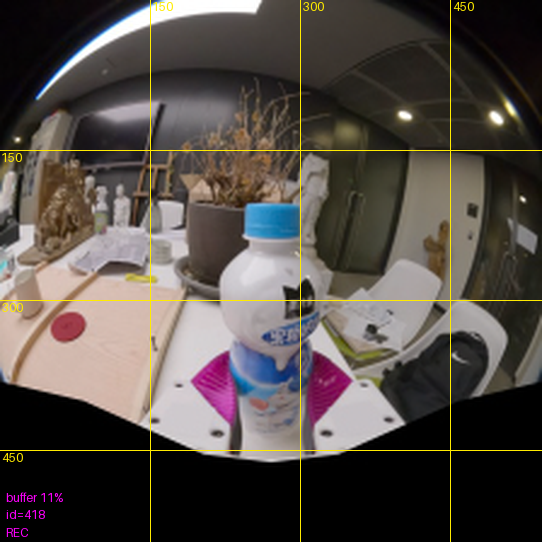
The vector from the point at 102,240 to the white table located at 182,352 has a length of 0.69 metres.
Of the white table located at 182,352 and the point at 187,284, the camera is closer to the white table located at 182,352.
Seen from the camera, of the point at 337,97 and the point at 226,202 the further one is the point at 337,97.
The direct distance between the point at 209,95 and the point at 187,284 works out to 2.63 metres.
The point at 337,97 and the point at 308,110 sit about 0.60 metres from each other.
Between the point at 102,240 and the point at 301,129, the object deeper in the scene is the point at 301,129.
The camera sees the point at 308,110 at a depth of 2.18 metres.
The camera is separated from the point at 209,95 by 1.82 metres.
